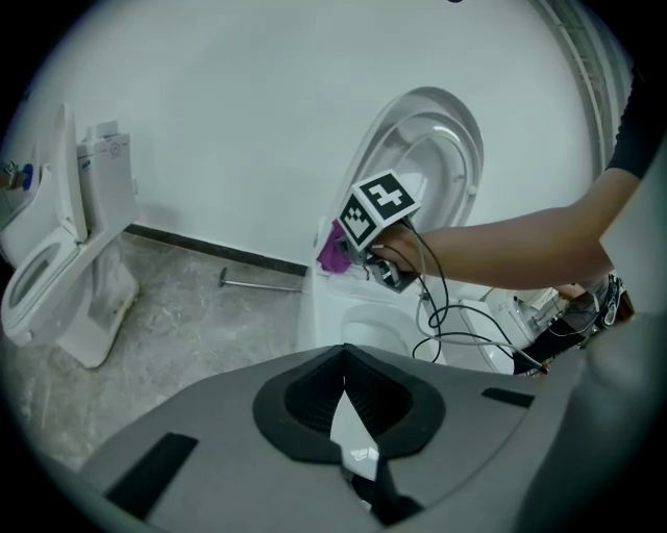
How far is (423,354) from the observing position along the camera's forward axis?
0.388 m

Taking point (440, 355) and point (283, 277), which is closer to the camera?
point (440, 355)

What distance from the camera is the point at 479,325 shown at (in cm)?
57.5

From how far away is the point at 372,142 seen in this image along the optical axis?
0.888 feet

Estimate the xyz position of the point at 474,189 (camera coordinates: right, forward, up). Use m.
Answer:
(0.377, 0.336, 0.216)

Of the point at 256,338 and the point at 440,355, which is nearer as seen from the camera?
the point at 440,355

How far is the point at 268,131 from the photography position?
486 mm

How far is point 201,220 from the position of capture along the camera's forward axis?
682 mm

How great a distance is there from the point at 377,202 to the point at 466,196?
1.280ft

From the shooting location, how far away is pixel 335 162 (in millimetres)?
601

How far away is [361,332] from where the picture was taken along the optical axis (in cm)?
51.6

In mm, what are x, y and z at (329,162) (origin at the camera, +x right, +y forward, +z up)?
(-42, 600, 443)

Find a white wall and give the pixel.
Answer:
(261, 116)

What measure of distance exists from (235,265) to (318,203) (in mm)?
620

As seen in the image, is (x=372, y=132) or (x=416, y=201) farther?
(x=372, y=132)

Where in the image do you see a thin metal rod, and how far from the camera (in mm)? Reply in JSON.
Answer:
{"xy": [262, 286], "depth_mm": 819}

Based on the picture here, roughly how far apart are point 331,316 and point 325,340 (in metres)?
0.062

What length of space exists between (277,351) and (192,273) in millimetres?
648

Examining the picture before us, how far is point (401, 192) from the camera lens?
0.576 ft
